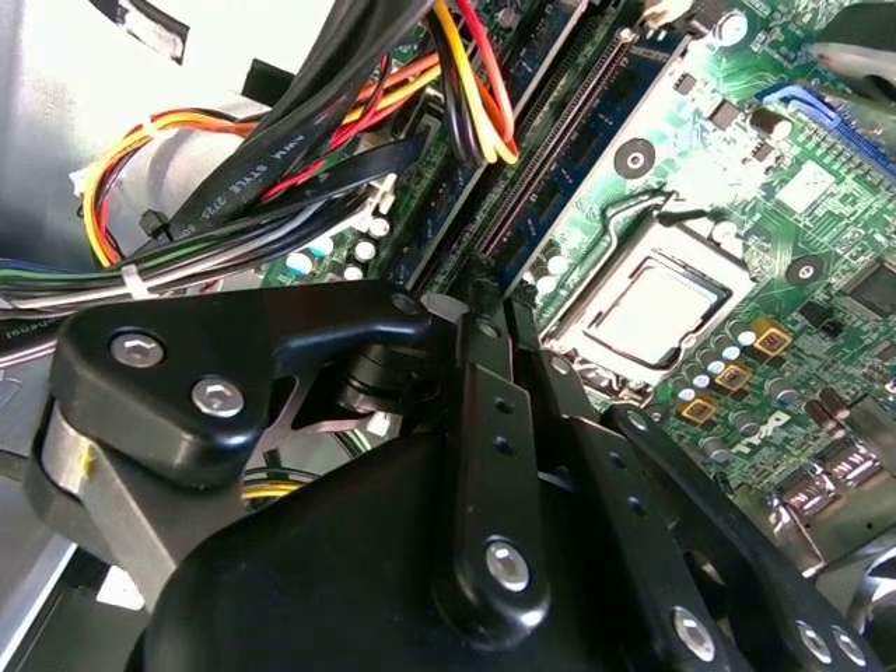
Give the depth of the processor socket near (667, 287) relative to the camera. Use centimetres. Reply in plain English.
The picture puts the processor socket near (667, 287) at a depth of 17.9 cm.

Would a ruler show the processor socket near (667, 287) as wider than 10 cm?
No.

